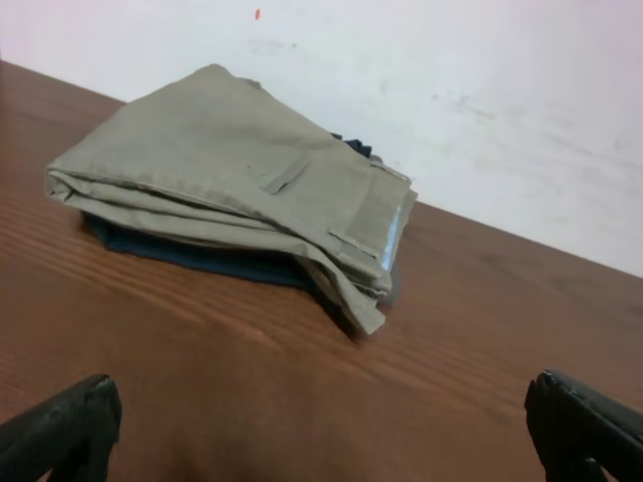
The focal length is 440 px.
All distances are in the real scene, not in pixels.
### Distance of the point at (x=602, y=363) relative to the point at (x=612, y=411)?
About 425 mm.

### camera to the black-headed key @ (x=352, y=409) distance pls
The camera can't see the black-headed key from here.

